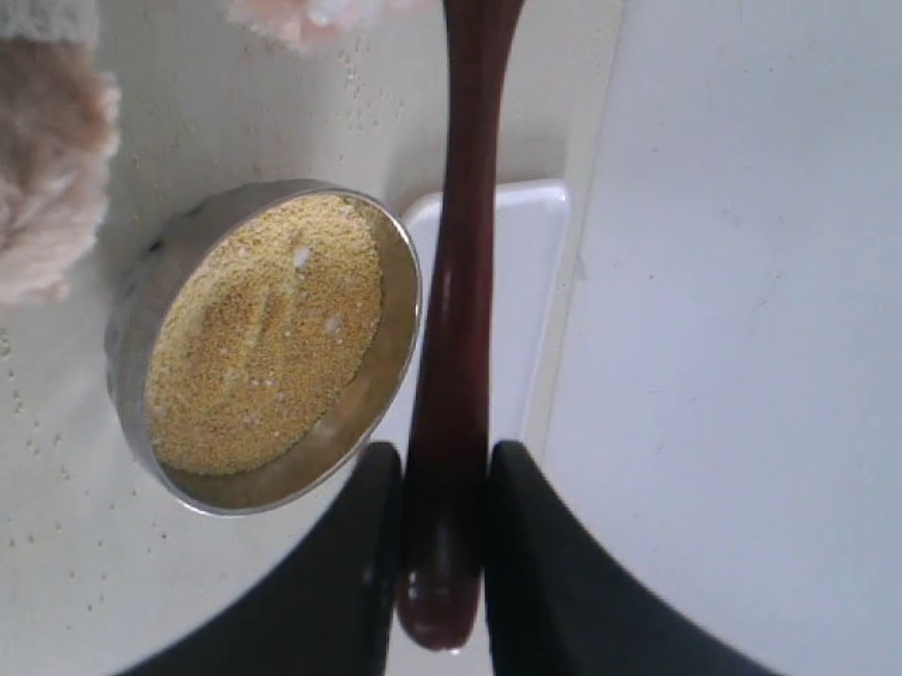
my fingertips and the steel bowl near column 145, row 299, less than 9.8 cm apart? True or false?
false
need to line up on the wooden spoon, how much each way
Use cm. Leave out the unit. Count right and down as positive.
(+0.0, -1.6)
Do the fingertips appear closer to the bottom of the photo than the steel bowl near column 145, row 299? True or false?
true
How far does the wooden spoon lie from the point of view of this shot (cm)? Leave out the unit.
10.7
